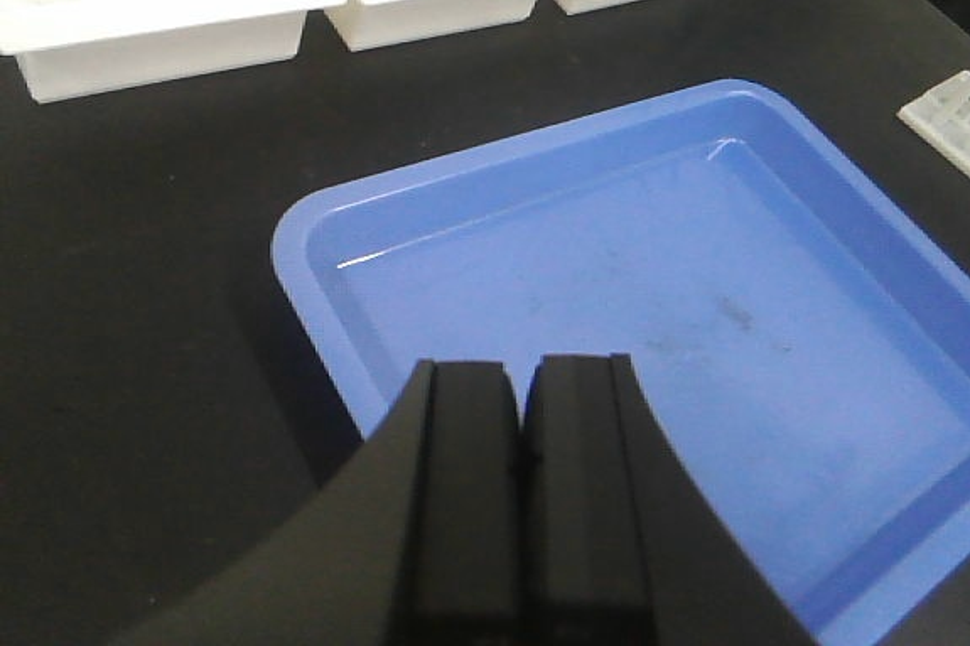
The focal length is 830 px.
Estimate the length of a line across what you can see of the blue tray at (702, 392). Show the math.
Real span ≈ 26.4 cm
Endpoints: (462, 152), (913, 603)
Span in the image = √((913 − 462)² + (603 − 152)²) = 638 px
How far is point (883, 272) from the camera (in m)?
0.466
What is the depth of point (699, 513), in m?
0.079
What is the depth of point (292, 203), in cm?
40.0
